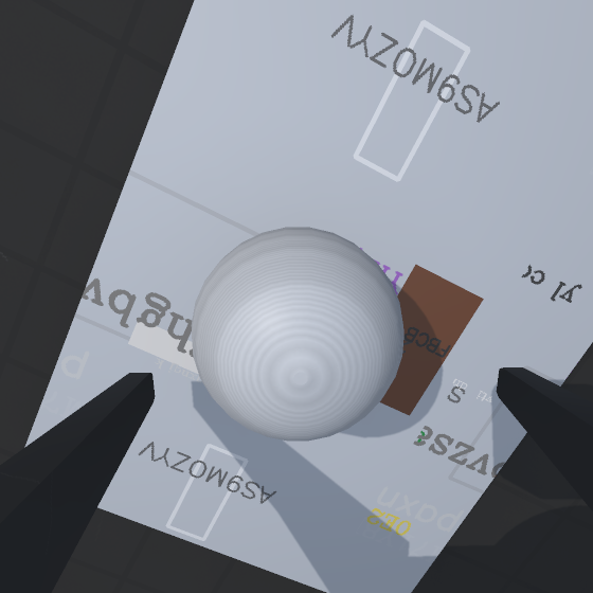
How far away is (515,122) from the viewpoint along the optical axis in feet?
0.412

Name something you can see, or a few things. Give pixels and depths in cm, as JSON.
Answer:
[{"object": "book", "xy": [392, 172], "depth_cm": 12.9}, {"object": "ball", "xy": [298, 334], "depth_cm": 8.3}]

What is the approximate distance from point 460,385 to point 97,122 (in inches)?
6.17

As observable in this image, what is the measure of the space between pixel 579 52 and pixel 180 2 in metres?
0.123

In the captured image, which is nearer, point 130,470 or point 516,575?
point 130,470

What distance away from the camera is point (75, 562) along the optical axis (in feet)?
0.604

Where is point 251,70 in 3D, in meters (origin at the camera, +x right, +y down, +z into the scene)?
(-0.013, -0.067, 0.120)

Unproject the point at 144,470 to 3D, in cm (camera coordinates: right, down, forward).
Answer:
(-5.8, 6.7, 15.5)

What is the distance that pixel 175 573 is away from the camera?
0.187 m

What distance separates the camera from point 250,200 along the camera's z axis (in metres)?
0.130

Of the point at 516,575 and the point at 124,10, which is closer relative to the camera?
the point at 124,10

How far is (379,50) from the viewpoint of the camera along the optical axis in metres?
0.120

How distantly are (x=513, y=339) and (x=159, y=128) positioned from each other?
13.8 cm

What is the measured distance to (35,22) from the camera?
0.422 ft

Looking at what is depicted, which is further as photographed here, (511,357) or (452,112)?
(511,357)

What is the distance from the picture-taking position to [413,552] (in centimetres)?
16.8

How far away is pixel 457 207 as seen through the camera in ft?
0.433

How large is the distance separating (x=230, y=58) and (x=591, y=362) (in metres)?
0.175
